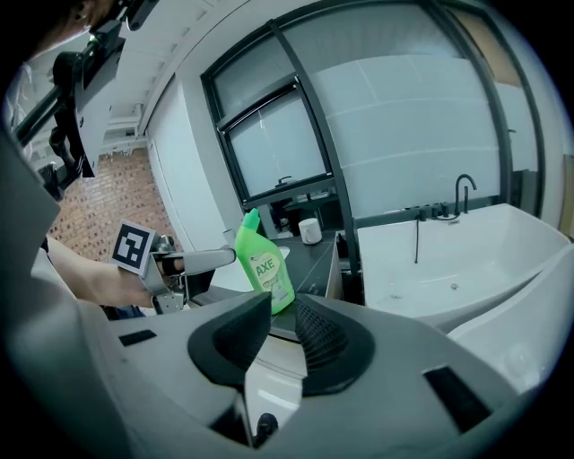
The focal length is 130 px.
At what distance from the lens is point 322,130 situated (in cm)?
79.0

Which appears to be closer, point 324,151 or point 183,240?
point 324,151

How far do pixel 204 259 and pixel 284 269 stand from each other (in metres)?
0.166

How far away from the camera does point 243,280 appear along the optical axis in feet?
1.535

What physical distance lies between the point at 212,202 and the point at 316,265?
1045 millimetres

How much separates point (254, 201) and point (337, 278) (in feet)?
3.250

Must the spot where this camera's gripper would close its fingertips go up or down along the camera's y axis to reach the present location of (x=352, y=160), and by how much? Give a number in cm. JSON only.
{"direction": "up", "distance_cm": 54.4}

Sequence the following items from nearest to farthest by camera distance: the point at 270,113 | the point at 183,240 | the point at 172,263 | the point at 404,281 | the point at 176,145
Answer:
1. the point at 172,263
2. the point at 404,281
3. the point at 270,113
4. the point at 176,145
5. the point at 183,240

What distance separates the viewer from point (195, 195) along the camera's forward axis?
3.783 feet

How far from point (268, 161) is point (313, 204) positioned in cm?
62.0

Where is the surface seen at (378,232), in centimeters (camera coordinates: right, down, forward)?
(62.2, 3.1, 80.2)

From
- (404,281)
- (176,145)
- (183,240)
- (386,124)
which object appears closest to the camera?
(404,281)

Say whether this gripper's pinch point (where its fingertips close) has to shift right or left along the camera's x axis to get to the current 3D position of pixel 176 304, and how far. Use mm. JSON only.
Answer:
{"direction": "left", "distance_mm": 154}

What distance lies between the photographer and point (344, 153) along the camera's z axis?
2.830 ft

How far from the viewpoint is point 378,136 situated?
720mm

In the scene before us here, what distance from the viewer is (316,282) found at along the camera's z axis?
13.58 inches

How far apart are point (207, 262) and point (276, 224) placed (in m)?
1.459

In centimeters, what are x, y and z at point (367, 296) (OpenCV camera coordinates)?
(30.2, 25.2, 42.2)

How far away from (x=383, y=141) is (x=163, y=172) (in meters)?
2.329

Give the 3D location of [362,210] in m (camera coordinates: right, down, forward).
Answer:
(0.609, -0.139, 0.971)

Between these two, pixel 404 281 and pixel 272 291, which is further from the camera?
pixel 404 281

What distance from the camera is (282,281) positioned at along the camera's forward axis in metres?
0.285

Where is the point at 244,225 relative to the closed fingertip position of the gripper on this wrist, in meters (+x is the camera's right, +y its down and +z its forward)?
(-0.068, -0.058, 0.137)

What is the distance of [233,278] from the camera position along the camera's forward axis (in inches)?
19.62

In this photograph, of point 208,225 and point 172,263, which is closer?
point 172,263

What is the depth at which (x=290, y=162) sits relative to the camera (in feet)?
3.405

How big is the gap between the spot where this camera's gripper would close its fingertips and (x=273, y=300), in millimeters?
199
